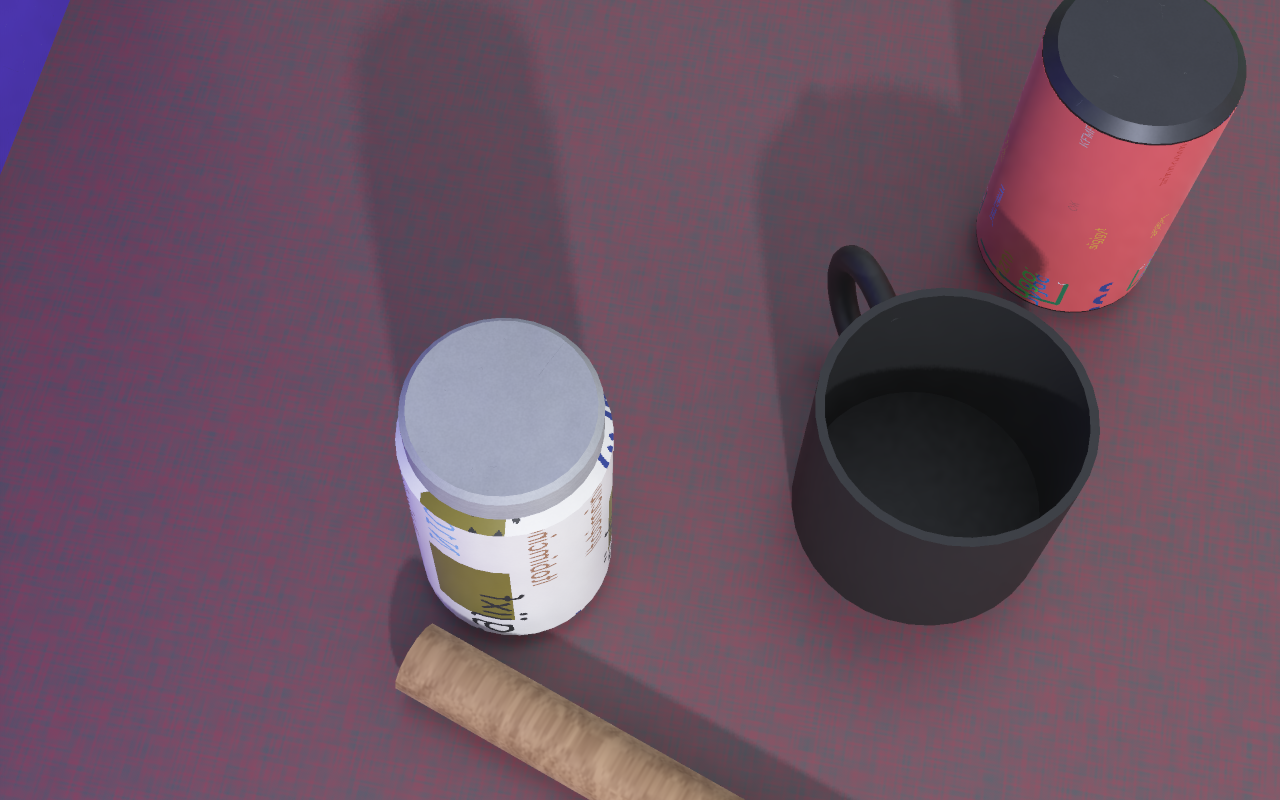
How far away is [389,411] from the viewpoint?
2.162 feet

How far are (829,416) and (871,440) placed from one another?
0.020 meters

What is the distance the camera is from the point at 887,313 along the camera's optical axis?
23.48 inches

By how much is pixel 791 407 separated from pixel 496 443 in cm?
17.0

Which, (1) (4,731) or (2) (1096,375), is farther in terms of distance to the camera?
(2) (1096,375)

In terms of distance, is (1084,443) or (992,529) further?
(992,529)

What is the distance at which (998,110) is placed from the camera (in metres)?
0.720

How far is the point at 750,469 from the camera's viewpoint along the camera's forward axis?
2.140ft

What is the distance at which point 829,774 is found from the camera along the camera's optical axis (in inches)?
23.86

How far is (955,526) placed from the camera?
640 mm

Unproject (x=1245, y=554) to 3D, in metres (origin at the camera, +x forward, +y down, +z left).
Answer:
(0.643, 0.055, -0.214)

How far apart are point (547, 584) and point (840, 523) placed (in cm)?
9.7

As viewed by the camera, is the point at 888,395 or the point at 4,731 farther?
the point at 888,395

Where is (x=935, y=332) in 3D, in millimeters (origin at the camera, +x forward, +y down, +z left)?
(619, -23, -101)

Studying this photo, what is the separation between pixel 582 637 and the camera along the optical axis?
624mm

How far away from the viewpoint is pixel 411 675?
1.949 feet

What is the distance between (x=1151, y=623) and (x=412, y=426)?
10.80 inches
